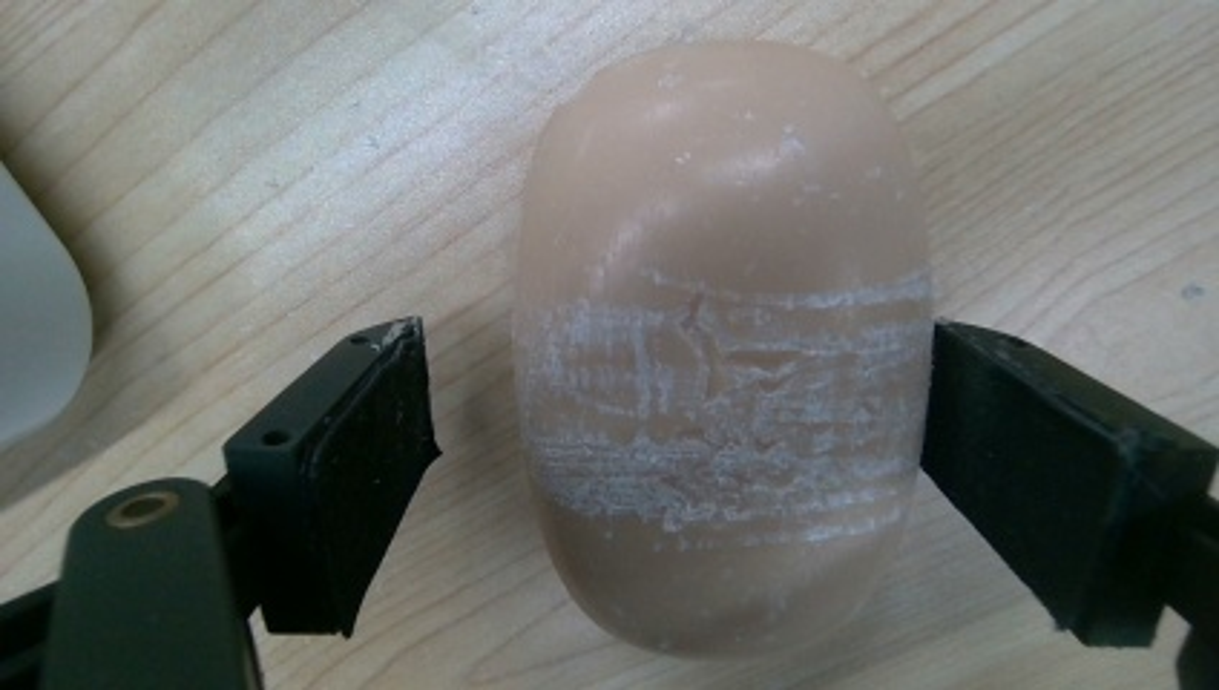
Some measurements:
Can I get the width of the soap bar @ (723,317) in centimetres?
about 5.0 centimeters
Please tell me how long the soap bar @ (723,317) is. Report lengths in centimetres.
about 7.6 centimeters
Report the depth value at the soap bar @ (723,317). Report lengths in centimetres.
about 6.8 centimeters
